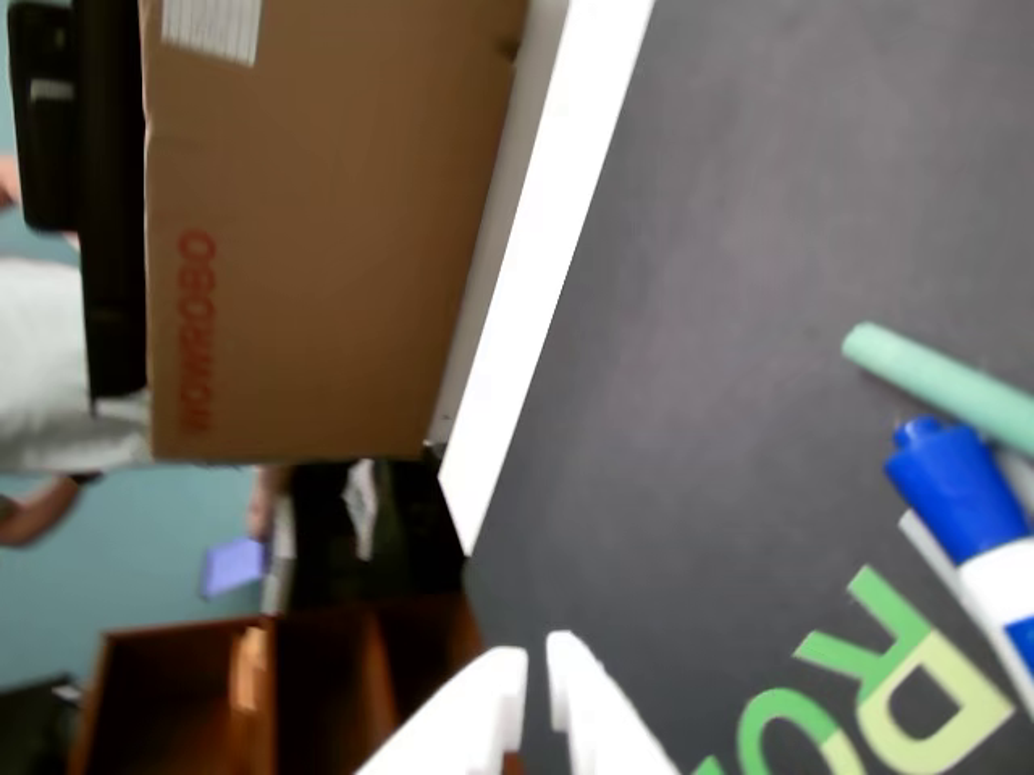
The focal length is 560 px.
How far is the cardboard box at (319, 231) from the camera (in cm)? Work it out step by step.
True size ≈ 23.0 cm
Opposite edges: (146, 231), (477, 231)
Size in the image = 477 - 146 = 331 px
Distance = focal length * true size / size in the image = 560 * 23.0 / 331 = 38.9 cm
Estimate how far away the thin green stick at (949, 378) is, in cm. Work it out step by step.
True size ≈ 1.0 cm
Opposite edges: (934, 406), (959, 361)
Size in the image = sqrt((959 - 934)^2 + (406 - 361)^2) = 51 px
Distance = focal length * true size / size in the image = 560 * 1.0 / 51 = 11.0 cm
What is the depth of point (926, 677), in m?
0.122
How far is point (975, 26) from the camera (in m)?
0.117
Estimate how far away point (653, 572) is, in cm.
20.2
